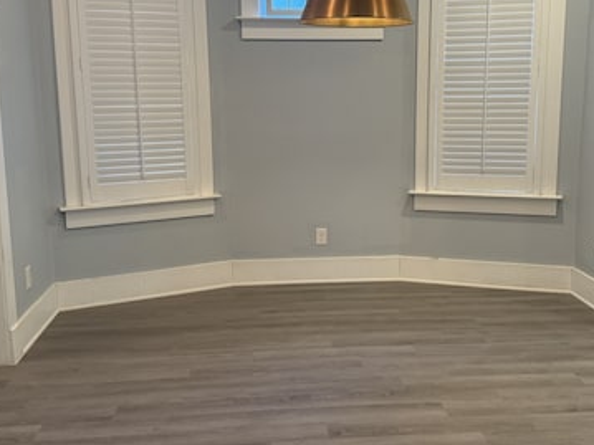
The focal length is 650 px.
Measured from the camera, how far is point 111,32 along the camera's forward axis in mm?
4175

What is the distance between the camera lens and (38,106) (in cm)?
409

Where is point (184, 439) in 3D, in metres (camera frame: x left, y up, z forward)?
(0.46, -0.90, 2.78)

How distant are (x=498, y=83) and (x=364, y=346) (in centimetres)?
204

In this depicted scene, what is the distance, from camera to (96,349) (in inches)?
147

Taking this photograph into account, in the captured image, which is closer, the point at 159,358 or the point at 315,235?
the point at 159,358

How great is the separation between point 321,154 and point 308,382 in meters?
1.92

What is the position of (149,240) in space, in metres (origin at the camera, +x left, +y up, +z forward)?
(1.00, -0.12, 4.54)

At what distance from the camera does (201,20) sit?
4.36m

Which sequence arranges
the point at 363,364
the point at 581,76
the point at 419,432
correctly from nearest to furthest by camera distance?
the point at 419,432
the point at 363,364
the point at 581,76

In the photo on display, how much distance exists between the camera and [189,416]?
297 cm

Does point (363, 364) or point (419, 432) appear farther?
point (363, 364)

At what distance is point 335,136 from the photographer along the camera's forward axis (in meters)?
4.66

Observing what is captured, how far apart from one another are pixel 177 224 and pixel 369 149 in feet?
4.78

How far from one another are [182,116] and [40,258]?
1277mm

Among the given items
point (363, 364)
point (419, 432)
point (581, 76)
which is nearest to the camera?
point (419, 432)

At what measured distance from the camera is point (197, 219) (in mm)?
4658

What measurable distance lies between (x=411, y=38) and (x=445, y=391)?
8.20ft

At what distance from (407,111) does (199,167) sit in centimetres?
152

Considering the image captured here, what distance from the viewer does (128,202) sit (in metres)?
4.38

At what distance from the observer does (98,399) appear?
315 centimetres

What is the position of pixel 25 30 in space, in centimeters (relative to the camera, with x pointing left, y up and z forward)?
(160, 114, 392)

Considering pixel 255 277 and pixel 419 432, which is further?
pixel 255 277
